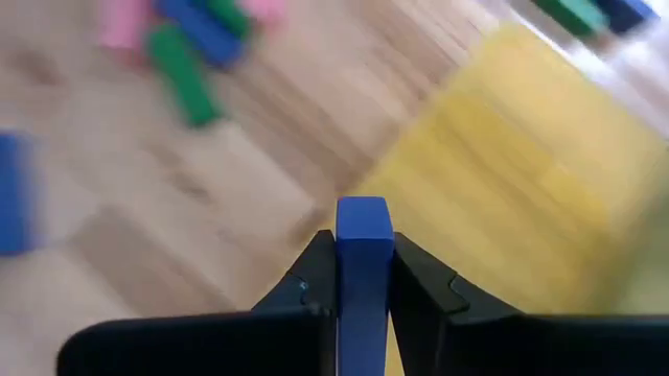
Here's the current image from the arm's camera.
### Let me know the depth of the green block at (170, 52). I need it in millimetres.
230 mm

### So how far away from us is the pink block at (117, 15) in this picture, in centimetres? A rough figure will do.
22 cm

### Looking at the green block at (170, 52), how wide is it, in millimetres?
24 mm

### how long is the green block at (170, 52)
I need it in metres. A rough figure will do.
0.08 m

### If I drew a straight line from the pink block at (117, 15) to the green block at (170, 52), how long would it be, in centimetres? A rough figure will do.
4 cm

